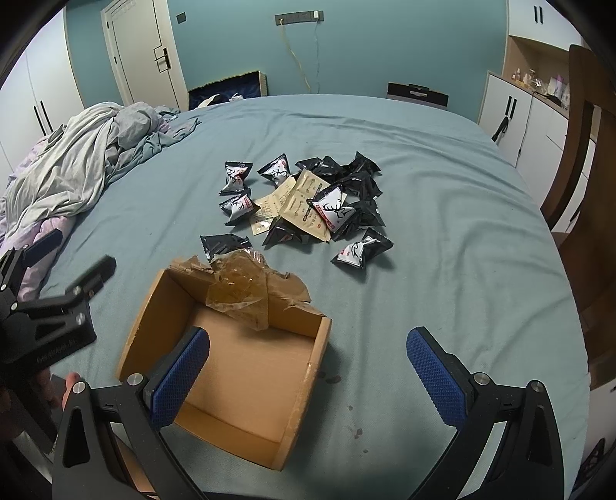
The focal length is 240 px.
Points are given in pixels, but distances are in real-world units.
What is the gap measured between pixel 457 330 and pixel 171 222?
1.510 feet

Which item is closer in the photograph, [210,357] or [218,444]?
[218,444]

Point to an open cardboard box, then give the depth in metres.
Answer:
(300, 400), 0.147 metres

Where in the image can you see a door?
(143, 54)

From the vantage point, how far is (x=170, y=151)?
1.865ft

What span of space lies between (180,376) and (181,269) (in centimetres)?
15.6

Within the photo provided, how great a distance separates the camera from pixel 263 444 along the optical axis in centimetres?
16.7

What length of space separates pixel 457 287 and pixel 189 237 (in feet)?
1.29

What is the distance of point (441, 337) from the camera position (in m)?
0.23

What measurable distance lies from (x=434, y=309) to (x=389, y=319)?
5.9 cm

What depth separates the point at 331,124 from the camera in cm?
54.7

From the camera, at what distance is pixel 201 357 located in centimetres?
10.0

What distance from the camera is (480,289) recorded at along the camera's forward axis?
0.830 feet

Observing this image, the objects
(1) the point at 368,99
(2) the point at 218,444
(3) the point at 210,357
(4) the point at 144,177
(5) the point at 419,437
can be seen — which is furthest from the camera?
(1) the point at 368,99

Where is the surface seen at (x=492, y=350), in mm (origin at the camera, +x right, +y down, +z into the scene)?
(219, 106, 204)

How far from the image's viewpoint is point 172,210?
0.39m

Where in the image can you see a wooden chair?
(598,218)

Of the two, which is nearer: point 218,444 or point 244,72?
point 218,444

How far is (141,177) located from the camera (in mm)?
499

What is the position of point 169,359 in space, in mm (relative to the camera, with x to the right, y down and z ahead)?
(-56, 40, 79)
